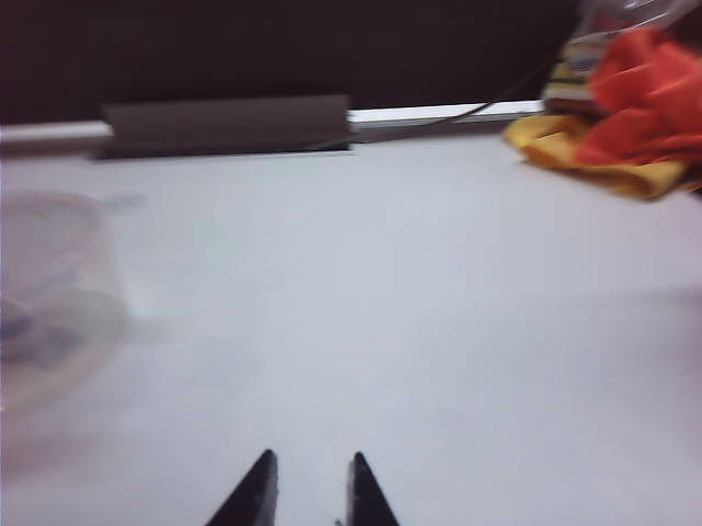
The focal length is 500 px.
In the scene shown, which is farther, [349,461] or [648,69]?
[648,69]

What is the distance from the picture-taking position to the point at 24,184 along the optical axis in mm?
661

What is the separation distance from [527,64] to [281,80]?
0.364 metres

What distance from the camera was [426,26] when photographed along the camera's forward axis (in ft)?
2.309

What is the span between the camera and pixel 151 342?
0.359 metres

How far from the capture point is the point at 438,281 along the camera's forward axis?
399 millimetres

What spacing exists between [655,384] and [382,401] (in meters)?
0.159

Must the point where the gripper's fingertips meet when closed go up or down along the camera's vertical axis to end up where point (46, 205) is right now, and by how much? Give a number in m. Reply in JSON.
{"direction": "up", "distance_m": 0.080}

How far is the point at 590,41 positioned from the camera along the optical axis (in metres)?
0.626

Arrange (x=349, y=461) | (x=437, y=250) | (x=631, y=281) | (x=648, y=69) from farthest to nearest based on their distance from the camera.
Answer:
1. (x=648, y=69)
2. (x=437, y=250)
3. (x=631, y=281)
4. (x=349, y=461)

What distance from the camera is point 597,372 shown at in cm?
30.3

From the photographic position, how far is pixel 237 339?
1.163 feet

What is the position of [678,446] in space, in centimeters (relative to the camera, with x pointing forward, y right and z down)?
(25.4, 16.3, 9.4)

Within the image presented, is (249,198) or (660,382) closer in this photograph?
(660,382)

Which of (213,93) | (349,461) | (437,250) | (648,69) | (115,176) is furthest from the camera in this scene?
(213,93)

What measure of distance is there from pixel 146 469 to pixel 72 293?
0.722ft

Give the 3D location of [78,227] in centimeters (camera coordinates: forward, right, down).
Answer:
(35.8, -19.9, -2.4)

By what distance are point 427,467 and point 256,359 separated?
13.6 cm

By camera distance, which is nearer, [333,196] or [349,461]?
[349,461]

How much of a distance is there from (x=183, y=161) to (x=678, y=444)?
645 mm

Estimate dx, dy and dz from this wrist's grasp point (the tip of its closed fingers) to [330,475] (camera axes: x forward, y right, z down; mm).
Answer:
(159, -5, 72)

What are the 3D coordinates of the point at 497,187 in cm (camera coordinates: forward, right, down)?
(54.6, 15.3, -8.0)

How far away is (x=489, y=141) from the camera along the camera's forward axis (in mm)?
674

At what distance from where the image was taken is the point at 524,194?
527 mm

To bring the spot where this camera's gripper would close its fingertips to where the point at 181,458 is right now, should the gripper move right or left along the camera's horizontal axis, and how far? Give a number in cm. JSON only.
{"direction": "left", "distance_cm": 8.6}

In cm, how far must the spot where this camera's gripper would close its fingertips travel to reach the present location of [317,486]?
17.2

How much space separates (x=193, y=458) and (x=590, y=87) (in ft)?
1.875
